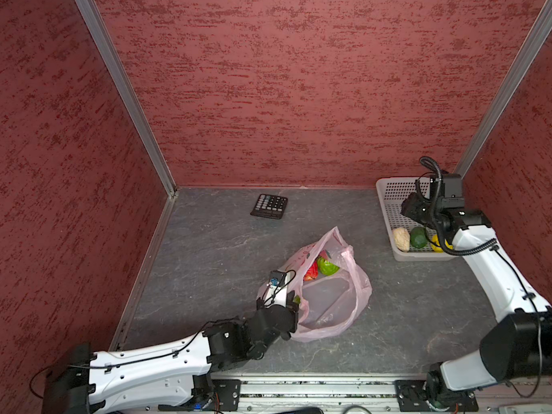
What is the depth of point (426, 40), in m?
0.824
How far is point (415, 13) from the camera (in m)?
0.772
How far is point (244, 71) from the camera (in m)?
0.889
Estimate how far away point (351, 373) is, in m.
0.800
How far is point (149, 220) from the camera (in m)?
1.109
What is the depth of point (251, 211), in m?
1.129
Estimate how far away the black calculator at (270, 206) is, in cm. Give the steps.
Physical span ≈ 12.6 cm
Edge pixels: (254, 203), (285, 209)
Span in pixels = sqrt((285 - 254)^2 + (209 - 203)^2) = 32 px
Focal length ≈ 290 px
Depth = focal length * physical span / span in pixels = 290 * 12.6 / 32 = 114.2 cm
